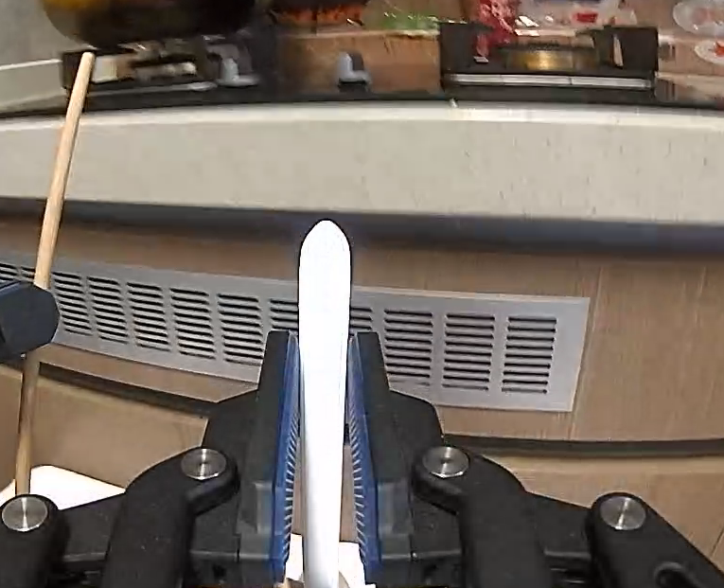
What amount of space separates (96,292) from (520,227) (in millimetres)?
303

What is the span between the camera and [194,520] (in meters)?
0.077

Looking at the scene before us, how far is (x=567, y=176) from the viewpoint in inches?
10.81

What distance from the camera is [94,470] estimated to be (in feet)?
1.630

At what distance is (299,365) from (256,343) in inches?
10.75

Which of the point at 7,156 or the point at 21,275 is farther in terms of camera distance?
the point at 21,275

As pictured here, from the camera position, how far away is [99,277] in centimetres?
39.9

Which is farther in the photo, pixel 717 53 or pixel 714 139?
pixel 717 53

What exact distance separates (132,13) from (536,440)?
0.526m

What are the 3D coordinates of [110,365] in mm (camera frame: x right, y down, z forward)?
(-198, 63, 434)

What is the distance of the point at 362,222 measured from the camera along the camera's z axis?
13.28 inches

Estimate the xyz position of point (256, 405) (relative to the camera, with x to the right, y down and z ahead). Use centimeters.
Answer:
(-1.8, 2.0, 10.0)

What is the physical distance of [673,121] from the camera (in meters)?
0.254

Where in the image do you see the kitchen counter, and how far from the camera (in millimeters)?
(419, 162), 289 millimeters

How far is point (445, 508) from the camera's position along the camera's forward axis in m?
0.082

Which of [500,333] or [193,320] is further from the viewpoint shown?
[193,320]

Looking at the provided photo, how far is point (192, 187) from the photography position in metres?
0.326

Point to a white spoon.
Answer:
(322, 503)

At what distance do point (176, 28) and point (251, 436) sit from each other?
1.794ft
